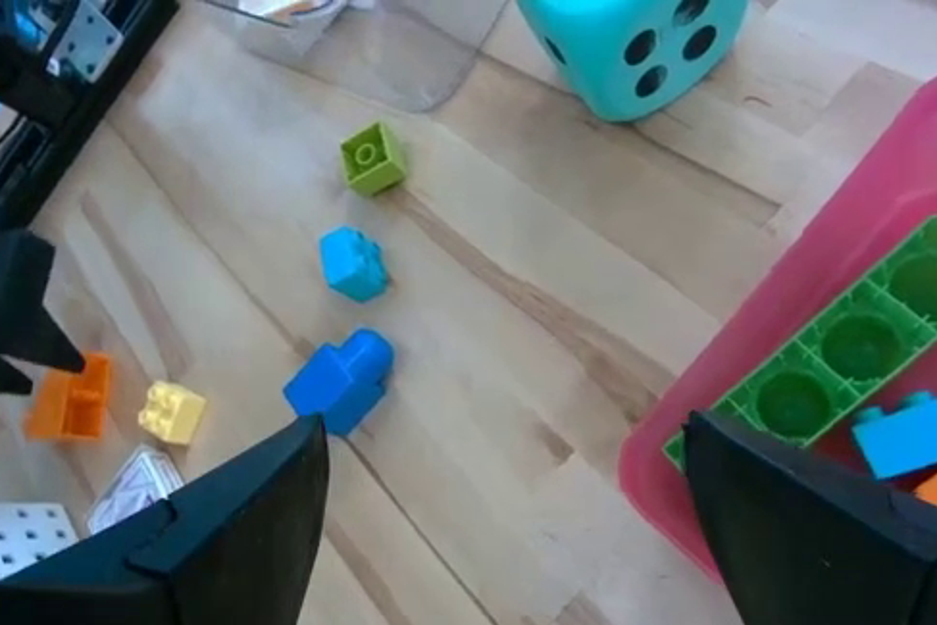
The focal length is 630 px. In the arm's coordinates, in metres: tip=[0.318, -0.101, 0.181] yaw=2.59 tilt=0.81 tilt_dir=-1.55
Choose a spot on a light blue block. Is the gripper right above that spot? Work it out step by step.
Light blue block: pixel (914, 439)
Spot straight below the gripper: (704, 499)
Gap right in the image ~ 0.074 m
Gap up in the image ~ 0.016 m
Image right, in the arm's axes = (cos(yaw), sin(yaw)) = (cos(2.59), sin(2.59)) = (-0.852, 0.524)
Image up, in the arm's axes = (-sin(yaw), cos(yaw)) = (-0.524, -0.852)
Move = gap right * image right + gap up * image up = 0.074 * (-0.852, 0.524) + 0.016 * (-0.524, -0.852) = (-0.071, 0.025) m
New position = tip + move = (0.318, -0.101) + (-0.071, 0.025) = (0.247, -0.076) m
Length of the move = sqrt((-0.071)**2 + 0.025**2) = 0.075 m
Lined up (within 0.02 m)? 0.075 >= 0.02, so no
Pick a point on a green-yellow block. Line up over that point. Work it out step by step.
Green-yellow block: pixel (376, 166)
Spot straight below the gripper: (704, 499)
Gap right in the image ~ -0.155 m
Gap up in the image ~ 0.191 m
Image right, in the arm's axes = (cos(yaw), sin(yaw)) = (cos(2.59), sin(2.59)) = (-0.852, 0.524)
Image up, in the arm's axes = (-sin(yaw), cos(yaw)) = (-0.524, -0.852)
Move = gap right * image right + gap up * image up = -0.155 * (-0.852, 0.524) + 0.191 * (-0.524, -0.852) = (0.032, -0.244) m
New position = tip + move = (0.318, -0.101) + (0.032, -0.244) = (0.350, -0.345) m
Length of the move = sqrt(0.032**2 + (-0.244)**2) = 0.246 m
Lined up before the move (within 0.02 m)? 0.246 >= 0.02, so no
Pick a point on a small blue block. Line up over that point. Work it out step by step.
Small blue block: pixel (337, 387)
Spot straight below the gripper: (704, 499)
Gap right in the image ~ -0.170 m
Gap up in the image ~ 0.060 m
Image right, in the arm's axes = (cos(yaw), sin(yaw)) = (cos(2.59), sin(2.59)) = (-0.852, 0.524)
Image up, in the arm's axes = (-sin(yaw), cos(yaw)) = (-0.524, -0.852)
Move = gap right * image right + gap up * image up = -0.170 * (-0.852, 0.524) + 0.060 * (-0.524, -0.852) = (0.113, -0.140) m
New position = tip + move = (0.318, -0.101) + (0.113, -0.140) = (0.431, -0.241) m
Length of the move = sqrt(0.113**2 + (-0.140)**2) = 0.180 m
Lined up before the move (within 0.02 m)? 0.180 >= 0.02, so no
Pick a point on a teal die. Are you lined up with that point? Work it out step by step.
Teal die: pixel (637, 49)
Spot straight below the gripper: (704, 499)
Gap right in the image ~ 0.002 m
Gap up in the image ~ 0.188 m
Image right, in the arm's axes = (cos(yaw), sin(yaw)) = (cos(2.59), sin(2.59)) = (-0.852, 0.524)
Image up, in the arm's axes = (-sin(yaw), cos(yaw)) = (-0.524, -0.852)
Move = gap right * image right + gap up * image up = 0.002 * (-0.852, 0.524) + 0.188 * (-0.524, -0.852) = (-0.100, -0.159) m
New position = tip + move = (0.318, -0.101) + (-0.100, -0.159) = (0.218, -0.260) m
Length of the move = sqrt((-0.100)**2 + (-0.159)**2) = 0.188 m
Lined up (within 0.02 m)? 0.188 >= 0.02, so no
